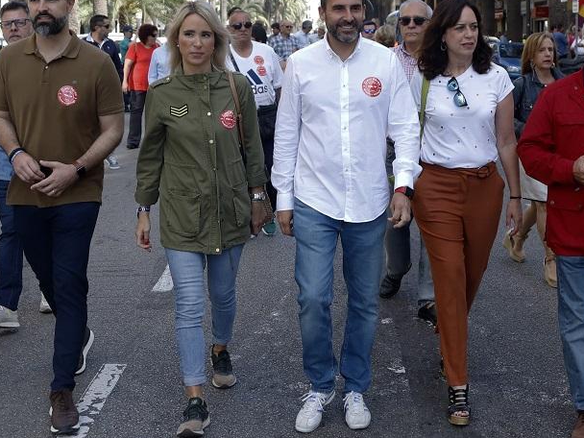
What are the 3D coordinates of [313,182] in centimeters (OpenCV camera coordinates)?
(9, -16, 443)

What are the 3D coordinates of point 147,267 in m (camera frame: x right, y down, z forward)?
(-1.09, 0.36, 7.96)

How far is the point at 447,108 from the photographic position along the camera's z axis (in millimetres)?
4742

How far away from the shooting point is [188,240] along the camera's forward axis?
452 cm

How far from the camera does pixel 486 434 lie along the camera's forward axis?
14.6 ft

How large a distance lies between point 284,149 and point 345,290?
2.77 m

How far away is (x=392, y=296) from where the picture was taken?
685 centimetres

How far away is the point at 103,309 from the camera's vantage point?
21.9ft

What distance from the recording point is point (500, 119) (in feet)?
15.8

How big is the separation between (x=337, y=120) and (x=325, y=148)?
128 mm

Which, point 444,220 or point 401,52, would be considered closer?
point 444,220

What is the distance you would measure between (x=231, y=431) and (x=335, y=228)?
0.98 metres

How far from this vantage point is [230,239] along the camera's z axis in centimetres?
460

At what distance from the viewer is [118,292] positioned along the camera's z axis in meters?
7.14

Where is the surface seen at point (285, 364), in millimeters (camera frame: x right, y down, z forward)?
(-32, 752, 5480)

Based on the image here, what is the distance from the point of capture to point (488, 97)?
477 centimetres

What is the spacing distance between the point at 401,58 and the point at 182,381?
233 cm

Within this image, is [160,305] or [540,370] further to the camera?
[160,305]

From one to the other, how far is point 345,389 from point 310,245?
0.85 m

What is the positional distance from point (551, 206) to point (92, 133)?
204 cm

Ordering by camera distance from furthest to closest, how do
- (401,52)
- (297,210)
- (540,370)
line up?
(401,52) → (540,370) → (297,210)

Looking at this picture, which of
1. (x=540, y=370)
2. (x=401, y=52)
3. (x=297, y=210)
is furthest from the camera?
(x=401, y=52)
